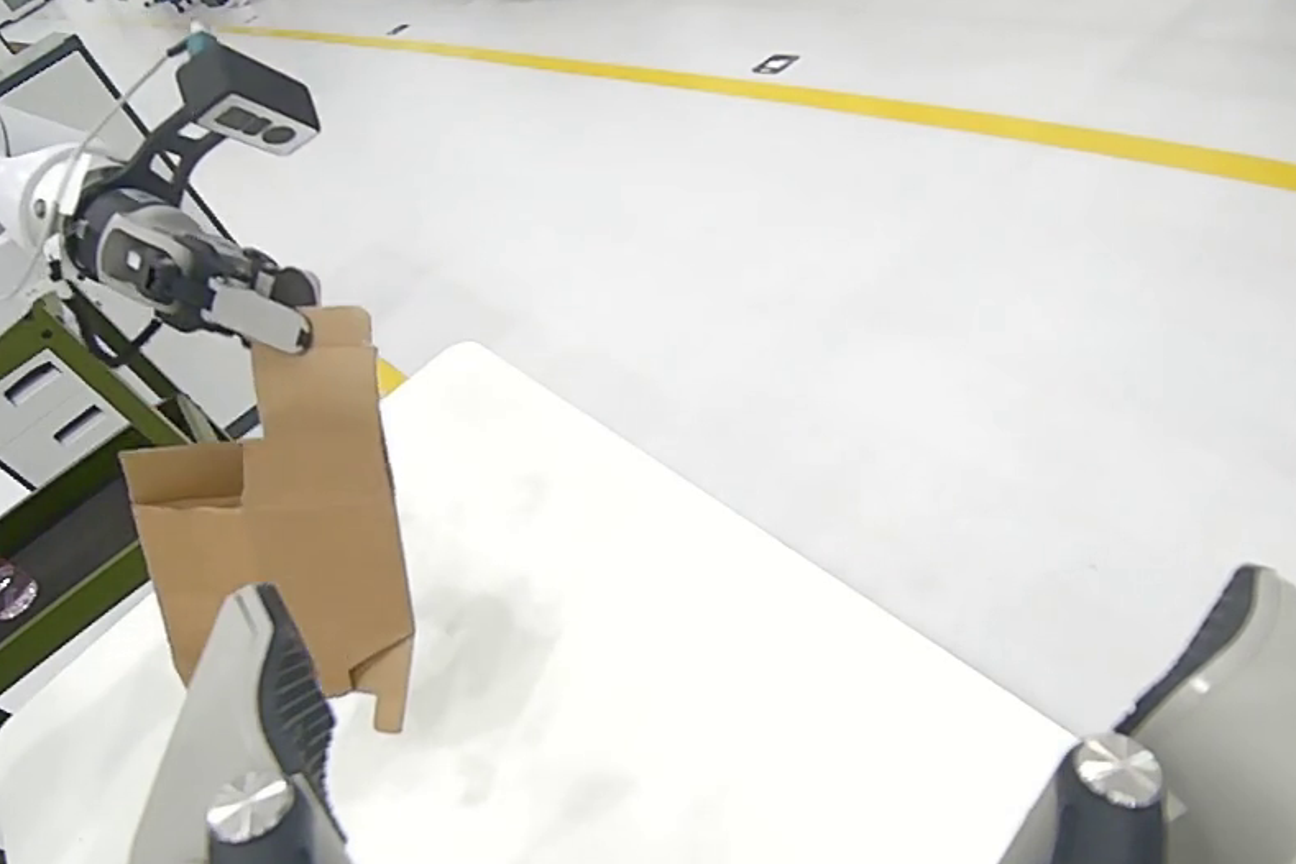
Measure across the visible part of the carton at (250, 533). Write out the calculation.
Physical size ~ 13.6 cm
Edge pixels: (143, 548), (397, 514)
Apparent size = sqrt((397 - 143)**2 + (548 - 514)**2) = 256 px
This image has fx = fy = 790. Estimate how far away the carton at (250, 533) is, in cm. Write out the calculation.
Depth = focal length * physical size / apparent size = 790 * 13.6 / 256 = 42.0 cm
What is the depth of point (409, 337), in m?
2.095
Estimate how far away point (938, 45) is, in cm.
232.8
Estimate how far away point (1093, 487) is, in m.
1.249
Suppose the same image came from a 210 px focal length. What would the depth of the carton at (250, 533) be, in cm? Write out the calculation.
Depth = focal length * physical size / apparent size = 210 * 13.6 / 256 = 11.2 cm
